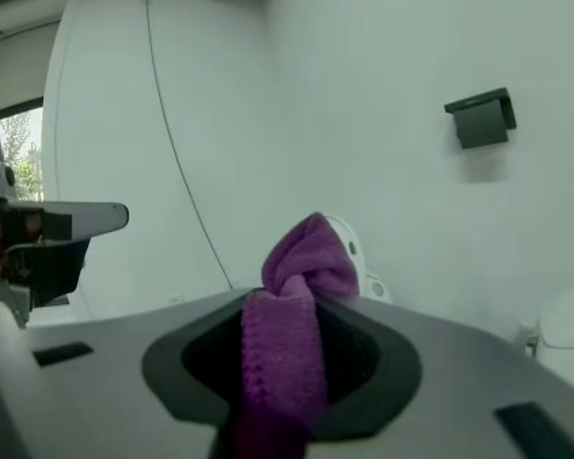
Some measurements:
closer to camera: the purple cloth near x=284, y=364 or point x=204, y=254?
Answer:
purple cloth near x=284, y=364
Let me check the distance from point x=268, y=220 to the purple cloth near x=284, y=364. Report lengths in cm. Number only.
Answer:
123.7
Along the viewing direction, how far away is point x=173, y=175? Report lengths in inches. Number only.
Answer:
39.8
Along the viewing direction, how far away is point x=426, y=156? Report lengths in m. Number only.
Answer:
0.611
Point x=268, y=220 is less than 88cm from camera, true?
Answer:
No
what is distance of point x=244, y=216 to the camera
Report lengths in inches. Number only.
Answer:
48.5
